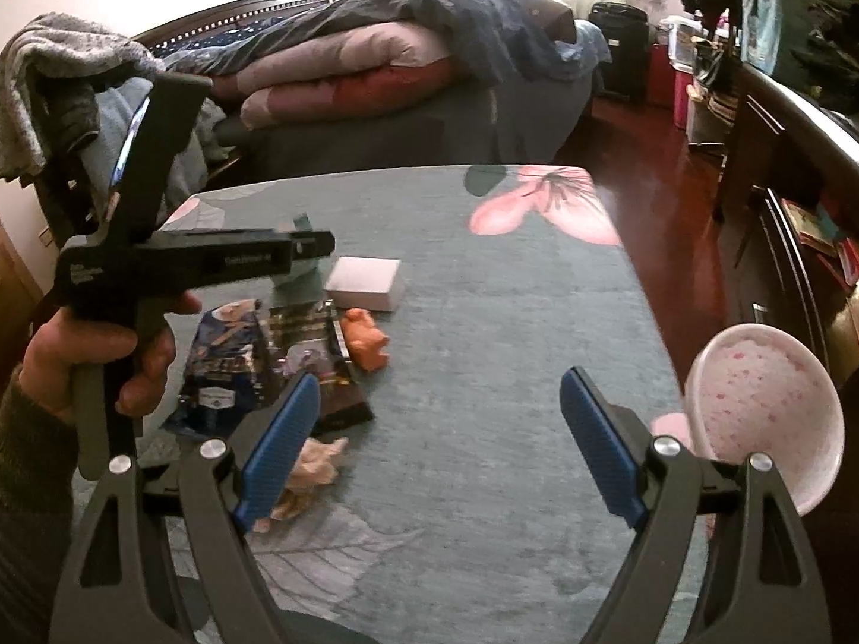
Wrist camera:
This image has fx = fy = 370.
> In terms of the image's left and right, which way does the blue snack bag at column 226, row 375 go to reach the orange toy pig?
right
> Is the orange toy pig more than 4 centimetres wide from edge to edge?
no
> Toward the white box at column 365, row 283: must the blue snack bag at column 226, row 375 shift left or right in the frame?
right
